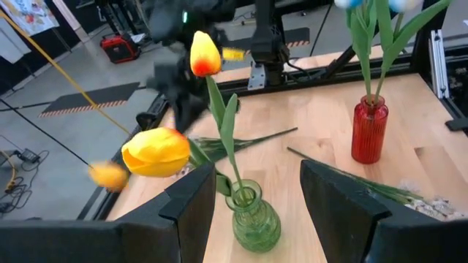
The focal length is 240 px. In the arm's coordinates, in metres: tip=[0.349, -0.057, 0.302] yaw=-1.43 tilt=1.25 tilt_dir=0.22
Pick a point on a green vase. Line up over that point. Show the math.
Green vase: pixel (256, 218)
Where the gripper would land: below the image
Offset right in the image: about -0.033 m
Offset up in the image: about 0.113 m
Image right, in the arm's axes = (cos(yaw), sin(yaw)) = (cos(-1.43), sin(-1.43)) = (0.140, -0.990)
Image up, in the arm's axes = (-sin(yaw), cos(yaw)) = (0.990, 0.140)
Move = offset right * image right + offset up * image up = -0.033 * (0.140, -0.990) + 0.113 * (0.990, 0.140) = (0.107, 0.048) m
Goal = tip + move = (0.349, -0.057) + (0.107, 0.048) = (0.456, -0.009) m
Length of the move = sqrt(0.107^2 + 0.048^2) = 0.117 m
Lined up to begin with (within 0.02 m)? 0.117 >= 0.02, so no
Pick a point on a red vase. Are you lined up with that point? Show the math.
Red vase: pixel (371, 114)
Where the gripper would land: below the image
Offset right in the image: about 0.174 m
Offset up in the image: about 0.250 m
Image right, in the arm's axes = (cos(yaw), sin(yaw)) = (cos(-1.43), sin(-1.43)) = (0.140, -0.990)
Image up, in the arm's axes = (-sin(yaw), cos(yaw)) = (0.990, 0.140)
Move = offset right * image right + offset up * image up = 0.174 * (0.140, -0.990) + 0.250 * (0.990, 0.140) = (0.272, -0.137) m
Goal = tip + move = (0.349, -0.057) + (0.272, -0.137) = (0.621, -0.194) m
Length of the move = sqrt(0.272^2 + (-0.137)^2) = 0.305 m
Lined up (within 0.02 m)? 0.305 >= 0.02, so no
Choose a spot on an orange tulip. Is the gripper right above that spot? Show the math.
Orange tulip: pixel (205, 57)
Where the gripper would land: below the image
Offset right in the image: about -0.042 m
Offset up in the image: about 0.166 m
Image right, in the arm's axes = (cos(yaw), sin(yaw)) = (cos(-1.43), sin(-1.43)) = (0.140, -0.990)
Image up, in the arm's axes = (-sin(yaw), cos(yaw)) = (0.990, 0.140)
Move = offset right * image right + offset up * image up = -0.042 * (0.140, -0.990) + 0.166 * (0.990, 0.140) = (0.158, 0.065) m
Goal = tip + move = (0.349, -0.057) + (0.158, 0.065) = (0.507, 0.008) m
Length of the move = sqrt(0.158^2 + 0.065^2) = 0.171 m
Lined up (within 0.02 m)? 0.171 >= 0.02, so no
